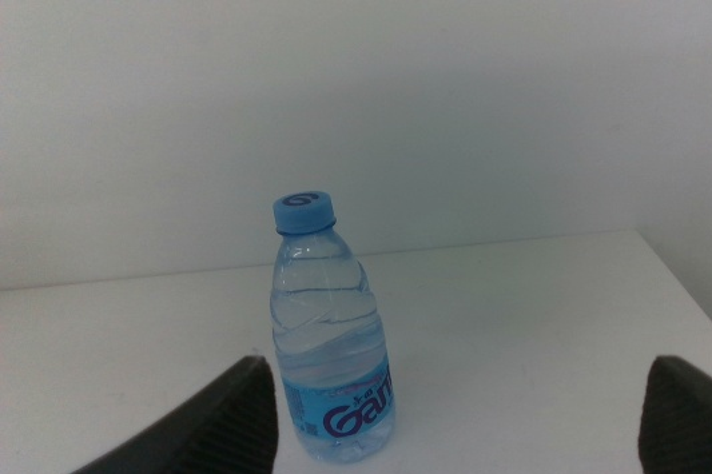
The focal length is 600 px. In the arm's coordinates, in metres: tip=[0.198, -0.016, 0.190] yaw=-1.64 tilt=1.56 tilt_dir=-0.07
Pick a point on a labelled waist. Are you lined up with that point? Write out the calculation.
Labelled waist: pixel (334, 401)
Spot straight below the gripper: below the image
Offset right in the image ≈ -0.074 m
Offset up in the image ≈ 0.191 m
Image right, in the arm's axes = (cos(yaw), sin(yaw)) = (cos(-1.64), sin(-1.64)) = (-0.069, -0.998)
Image up, in the arm's axes = (-sin(yaw), cos(yaw)) = (0.998, -0.069)
Move = offset right × image right + offset up × image up = -0.074 × (-0.069, -0.998) + 0.191 × (0.998, -0.069) = (0.196, 0.061) m
New position = tip + move = (0.198, -0.016) + (0.196, 0.061) = (0.394, 0.045) m
Length of the move = √(0.196² + 0.061²) = 0.205 m
Lined up (within 0.02 m)? 0.205 ≥ 0.02, so no
